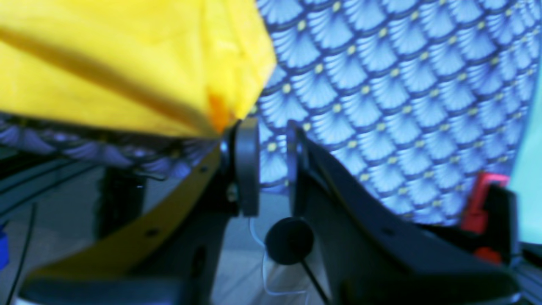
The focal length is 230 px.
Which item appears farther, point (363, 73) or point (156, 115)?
point (363, 73)

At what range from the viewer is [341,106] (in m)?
0.164

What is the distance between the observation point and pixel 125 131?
5.23 inches

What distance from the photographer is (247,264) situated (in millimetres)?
936

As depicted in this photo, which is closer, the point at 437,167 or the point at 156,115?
the point at 156,115

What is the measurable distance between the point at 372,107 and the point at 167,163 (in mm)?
147

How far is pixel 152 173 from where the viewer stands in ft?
0.467

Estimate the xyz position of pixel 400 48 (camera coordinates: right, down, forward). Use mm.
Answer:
(94, -76, 167)

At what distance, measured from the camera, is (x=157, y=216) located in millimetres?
64

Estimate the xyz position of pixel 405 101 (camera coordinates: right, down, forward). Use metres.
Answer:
(0.102, -0.039, 0.176)

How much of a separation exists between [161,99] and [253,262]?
37.24 inches

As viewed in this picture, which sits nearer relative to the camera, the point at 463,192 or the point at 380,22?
the point at 380,22

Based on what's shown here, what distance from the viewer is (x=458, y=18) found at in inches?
6.76

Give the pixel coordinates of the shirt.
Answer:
(127, 64)

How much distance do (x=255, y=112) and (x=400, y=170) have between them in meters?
0.124

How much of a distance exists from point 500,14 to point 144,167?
28.1 cm

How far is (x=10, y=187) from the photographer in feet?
1.007

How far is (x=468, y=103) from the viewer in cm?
18.7
